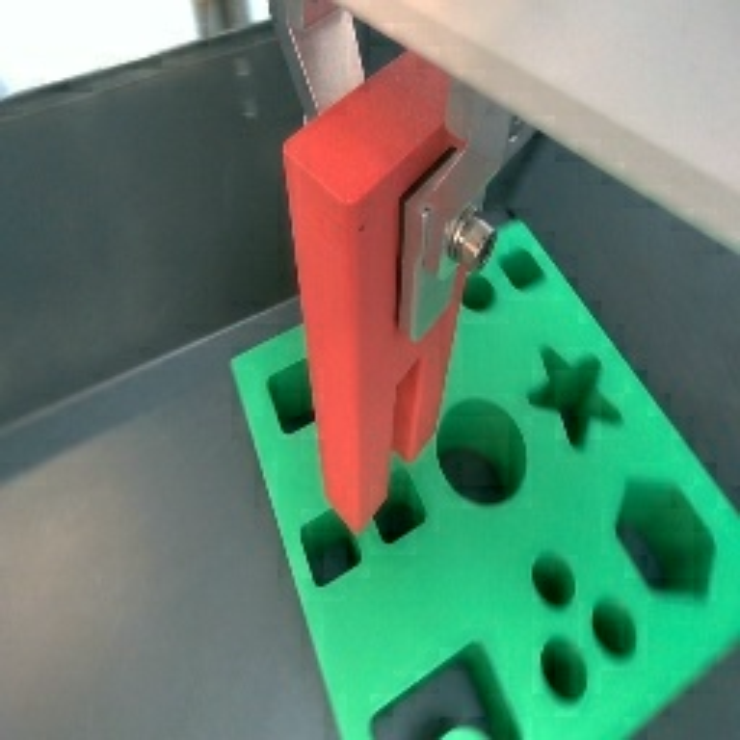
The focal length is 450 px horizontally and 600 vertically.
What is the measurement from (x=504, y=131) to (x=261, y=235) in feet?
0.844

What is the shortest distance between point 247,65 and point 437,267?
218mm

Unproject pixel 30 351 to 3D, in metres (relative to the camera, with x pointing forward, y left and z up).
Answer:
(0.305, 0.226, 0.010)

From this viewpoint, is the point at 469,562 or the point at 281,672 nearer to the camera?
the point at 469,562

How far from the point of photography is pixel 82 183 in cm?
27.1

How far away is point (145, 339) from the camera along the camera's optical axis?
340mm

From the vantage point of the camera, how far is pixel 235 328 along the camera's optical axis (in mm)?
366

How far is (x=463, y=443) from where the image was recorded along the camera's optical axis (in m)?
0.312

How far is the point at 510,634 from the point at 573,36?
213 millimetres

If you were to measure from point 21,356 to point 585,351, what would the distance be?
380 mm

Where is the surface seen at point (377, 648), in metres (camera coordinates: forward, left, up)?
(0.221, -0.008, -0.103)

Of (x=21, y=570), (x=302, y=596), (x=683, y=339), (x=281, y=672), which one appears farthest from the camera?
(x=683, y=339)

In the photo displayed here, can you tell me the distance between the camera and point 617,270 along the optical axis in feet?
1.153

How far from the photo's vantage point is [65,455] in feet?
1.036

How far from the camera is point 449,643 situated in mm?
222

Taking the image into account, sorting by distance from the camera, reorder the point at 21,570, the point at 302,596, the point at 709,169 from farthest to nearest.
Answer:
1. the point at 21,570
2. the point at 302,596
3. the point at 709,169

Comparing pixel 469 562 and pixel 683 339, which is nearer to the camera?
pixel 469 562

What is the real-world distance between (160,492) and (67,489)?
0.208ft

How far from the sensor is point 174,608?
274 millimetres

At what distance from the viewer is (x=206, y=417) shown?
0.330 meters

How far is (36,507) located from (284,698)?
0.636 ft

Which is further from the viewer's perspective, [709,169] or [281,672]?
[281,672]

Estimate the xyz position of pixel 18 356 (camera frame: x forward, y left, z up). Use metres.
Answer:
(0.304, 0.233, 0.007)
